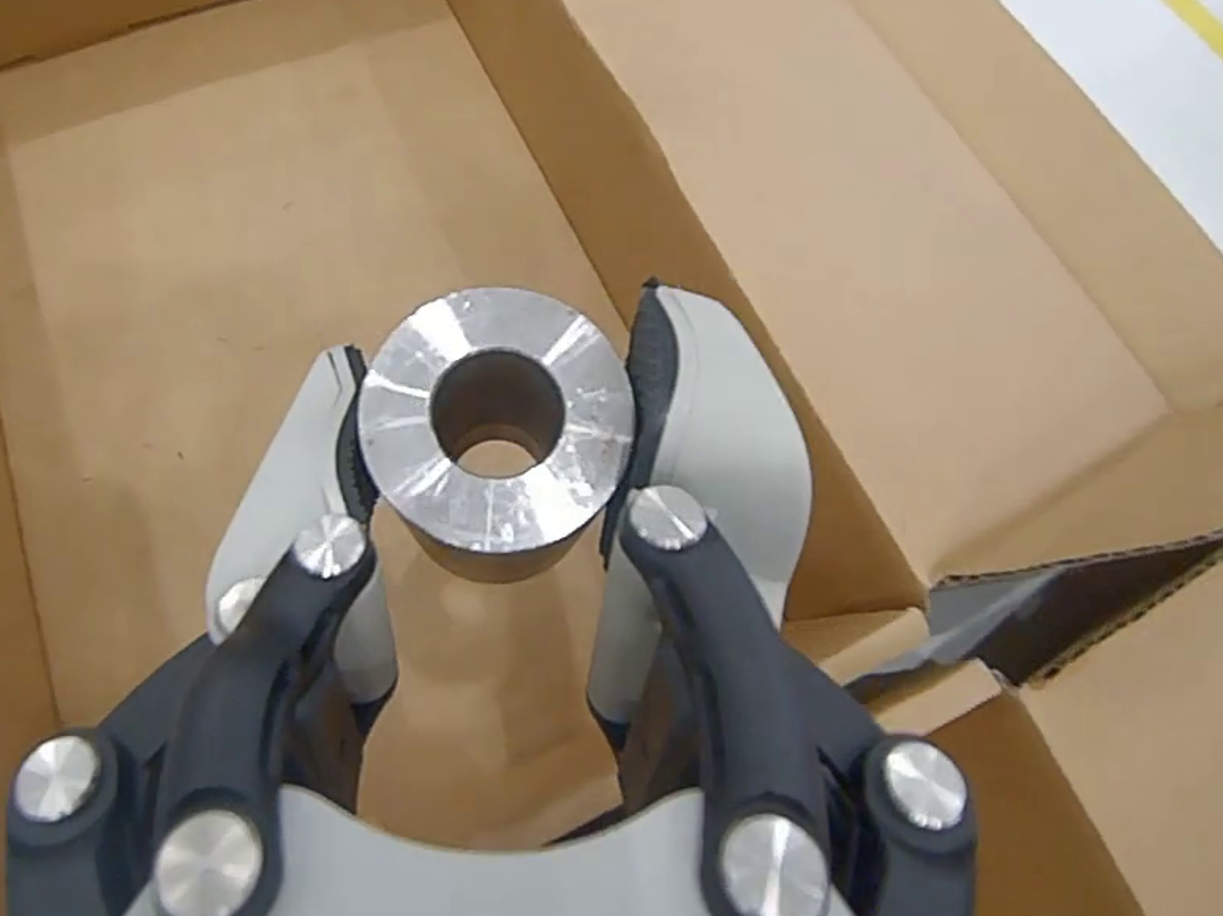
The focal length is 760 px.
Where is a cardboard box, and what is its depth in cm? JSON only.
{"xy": [168, 123], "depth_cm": 28.8}
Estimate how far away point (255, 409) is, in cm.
24.5
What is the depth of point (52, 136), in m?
0.284
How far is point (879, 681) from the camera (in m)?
0.165
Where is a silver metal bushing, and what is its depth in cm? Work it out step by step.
Pixel: (414, 431)
Edges: (398, 326), (592, 519)
Span in the image = √((592 - 398)² + (519 - 326)²) = 274 px
Real span ≈ 4.0 cm
Depth = focal length · real span / span in the image = 760 · 4.0 / 274 = 11.1 cm
